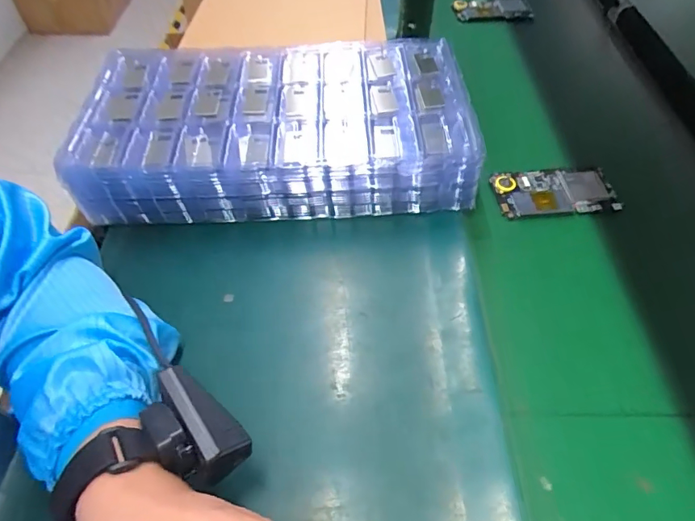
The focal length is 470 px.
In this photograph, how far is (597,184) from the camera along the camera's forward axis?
0.49 meters

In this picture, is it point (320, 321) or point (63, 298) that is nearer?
point (63, 298)

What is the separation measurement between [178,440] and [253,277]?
20.0cm

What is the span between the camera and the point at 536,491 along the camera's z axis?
317 mm

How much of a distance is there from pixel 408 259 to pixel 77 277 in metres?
0.28

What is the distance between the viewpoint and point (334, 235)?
0.47 meters

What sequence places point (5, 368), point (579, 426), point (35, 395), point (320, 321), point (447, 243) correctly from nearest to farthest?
point (35, 395) < point (5, 368) < point (579, 426) < point (320, 321) < point (447, 243)

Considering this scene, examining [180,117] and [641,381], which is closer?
[641,381]

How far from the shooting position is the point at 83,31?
228.8 centimetres

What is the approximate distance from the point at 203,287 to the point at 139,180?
0.12 metres

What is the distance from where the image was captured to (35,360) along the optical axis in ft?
0.97

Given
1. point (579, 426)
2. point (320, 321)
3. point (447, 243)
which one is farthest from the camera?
point (447, 243)

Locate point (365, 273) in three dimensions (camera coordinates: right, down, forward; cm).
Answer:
(1.7, 1.2, 43.3)

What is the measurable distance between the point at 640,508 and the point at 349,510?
0.646 feet

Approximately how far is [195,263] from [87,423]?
21.4cm

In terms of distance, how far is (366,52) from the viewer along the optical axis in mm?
525

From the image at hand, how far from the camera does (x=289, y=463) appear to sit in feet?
1.08

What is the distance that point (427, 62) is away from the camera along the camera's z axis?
51.8 cm

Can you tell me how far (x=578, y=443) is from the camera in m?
0.34

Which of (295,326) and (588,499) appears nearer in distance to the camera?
(588,499)

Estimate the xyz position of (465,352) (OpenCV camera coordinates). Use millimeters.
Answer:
(94, 73, 372)

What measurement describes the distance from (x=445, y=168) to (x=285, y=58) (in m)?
0.25

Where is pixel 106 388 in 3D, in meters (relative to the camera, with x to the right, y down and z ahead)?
(-0.145, 0.077, 0.281)
